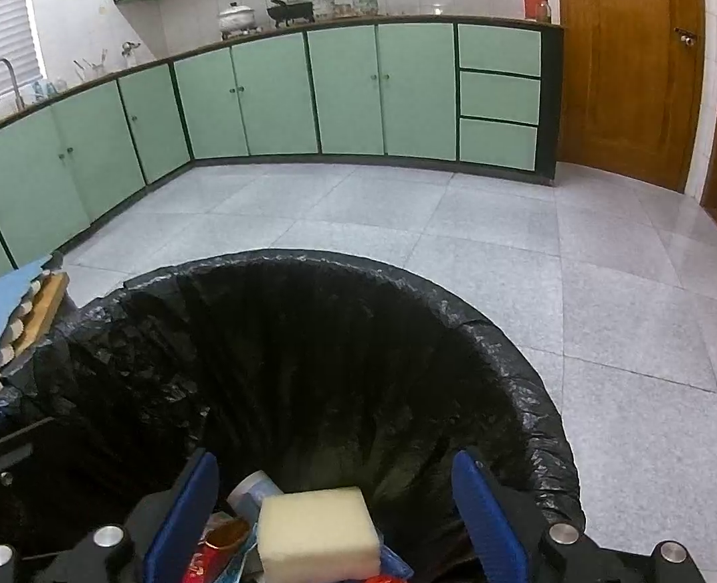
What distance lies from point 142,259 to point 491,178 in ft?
5.207

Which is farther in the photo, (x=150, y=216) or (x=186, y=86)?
(x=186, y=86)

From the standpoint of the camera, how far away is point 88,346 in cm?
23.8

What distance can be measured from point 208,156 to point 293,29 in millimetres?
1021

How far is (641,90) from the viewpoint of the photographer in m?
1.685

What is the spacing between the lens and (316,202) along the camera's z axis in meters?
1.718

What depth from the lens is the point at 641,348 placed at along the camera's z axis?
2.948ft

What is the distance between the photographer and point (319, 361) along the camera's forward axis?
0.985 ft

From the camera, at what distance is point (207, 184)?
213.3cm

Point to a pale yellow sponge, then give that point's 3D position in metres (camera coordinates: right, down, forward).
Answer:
(318, 535), at (-0.028, 0.180, 0.265)

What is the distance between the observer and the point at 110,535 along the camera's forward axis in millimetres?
63

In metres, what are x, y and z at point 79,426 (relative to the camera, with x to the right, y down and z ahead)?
(-0.191, 0.087, 0.224)

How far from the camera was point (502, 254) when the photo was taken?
1.285 metres

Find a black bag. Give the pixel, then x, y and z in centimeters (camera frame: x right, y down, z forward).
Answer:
(335,318), at (-1.6, 1.8, 28.2)

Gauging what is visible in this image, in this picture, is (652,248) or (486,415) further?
(652,248)

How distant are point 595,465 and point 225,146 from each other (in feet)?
7.937

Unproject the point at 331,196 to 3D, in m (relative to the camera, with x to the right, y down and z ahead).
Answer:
(-0.114, -0.415, 1.760)

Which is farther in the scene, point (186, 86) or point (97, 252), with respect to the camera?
point (186, 86)

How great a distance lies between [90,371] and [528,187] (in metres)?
1.889
